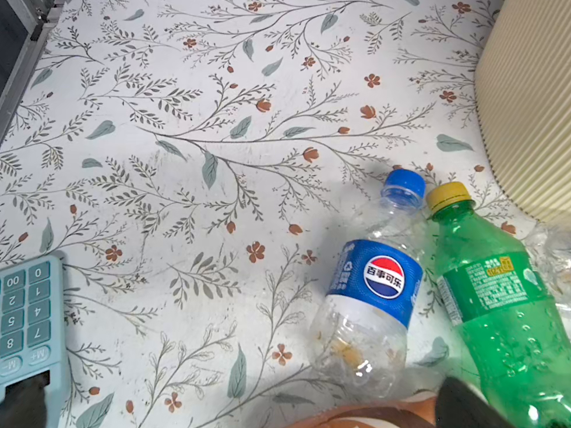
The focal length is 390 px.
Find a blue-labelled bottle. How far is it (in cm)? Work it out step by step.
Position in the image: (360, 327)
Edge pixels: (334, 273), (418, 290)
Apparent span = √((418 - 334)² + (290 - 273)²) = 86 px
Actual span ≈ 5.5 cm
Depth = focal length × actual span / apparent span = 390 × 5.5 / 86 = 24.9 cm
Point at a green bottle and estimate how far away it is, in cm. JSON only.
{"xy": [538, 380], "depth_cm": 22.8}
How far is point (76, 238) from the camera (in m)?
0.363
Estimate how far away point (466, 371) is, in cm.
28.1
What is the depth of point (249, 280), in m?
0.328
